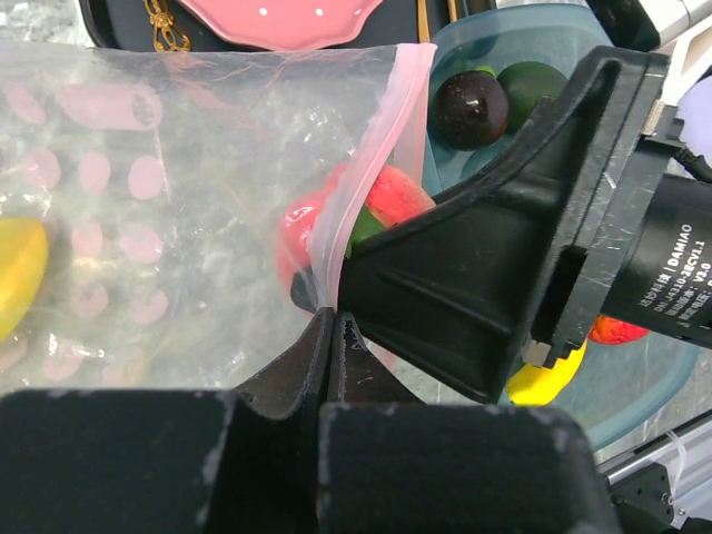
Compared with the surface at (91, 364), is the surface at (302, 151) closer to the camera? nope
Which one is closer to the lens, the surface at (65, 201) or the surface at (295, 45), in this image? the surface at (65, 201)
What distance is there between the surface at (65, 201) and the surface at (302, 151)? 17.1 cm
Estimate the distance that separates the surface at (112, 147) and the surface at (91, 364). 15.1 cm
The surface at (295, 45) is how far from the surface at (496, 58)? 17.1 cm
